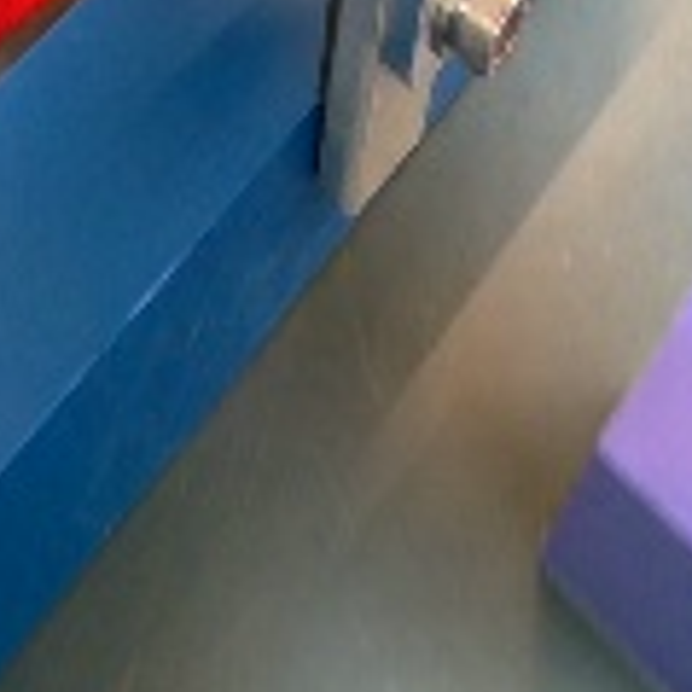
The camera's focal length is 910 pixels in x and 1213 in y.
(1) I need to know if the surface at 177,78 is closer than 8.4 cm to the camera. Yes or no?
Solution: No
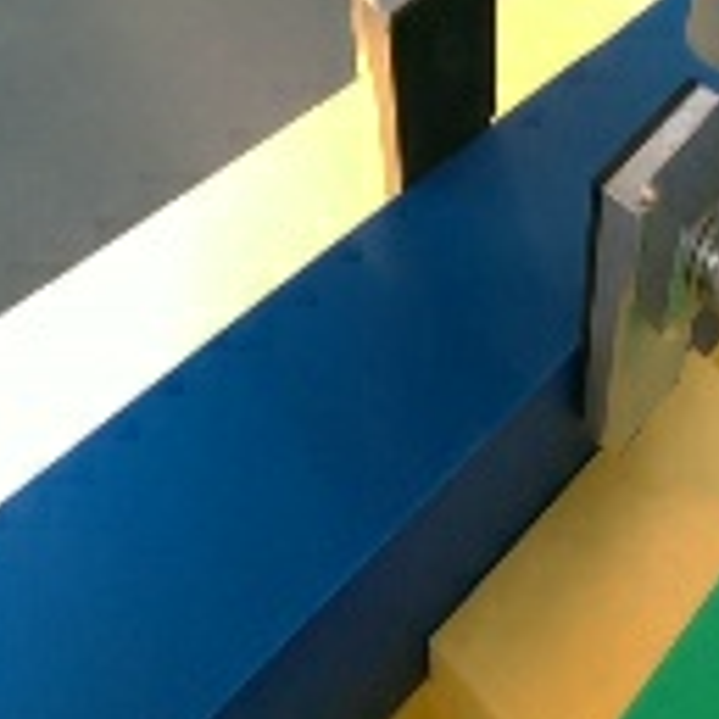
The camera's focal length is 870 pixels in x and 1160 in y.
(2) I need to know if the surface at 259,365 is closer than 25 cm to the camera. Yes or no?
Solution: Yes
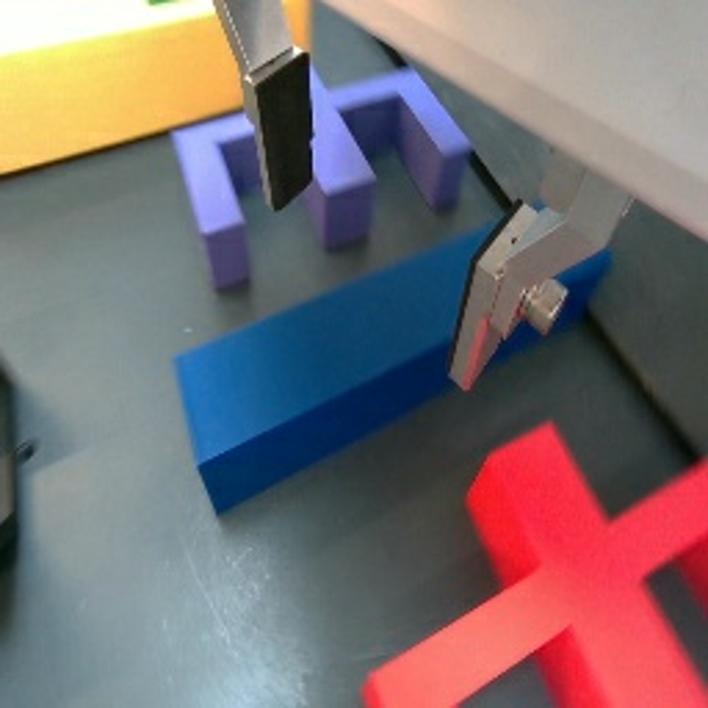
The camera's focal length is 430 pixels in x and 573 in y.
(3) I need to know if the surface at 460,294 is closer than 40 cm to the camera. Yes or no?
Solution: Yes
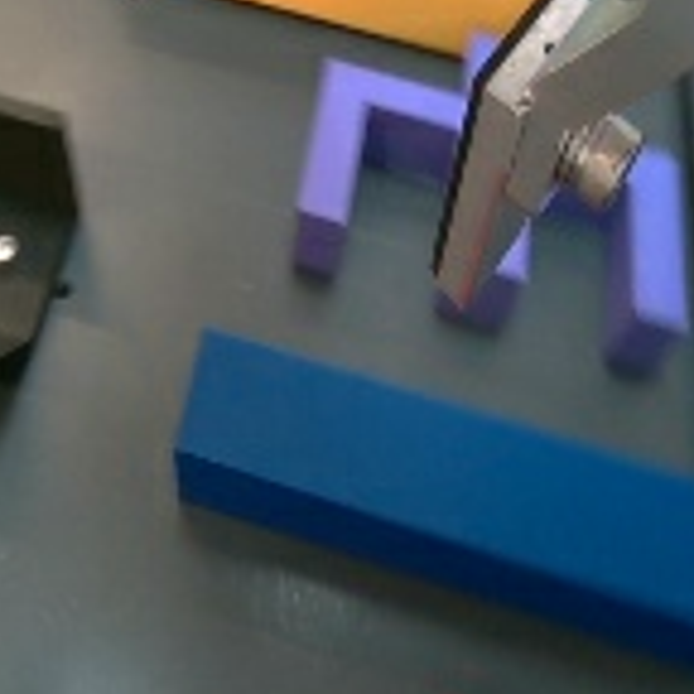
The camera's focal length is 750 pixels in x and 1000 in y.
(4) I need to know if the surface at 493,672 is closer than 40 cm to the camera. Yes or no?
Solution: Yes
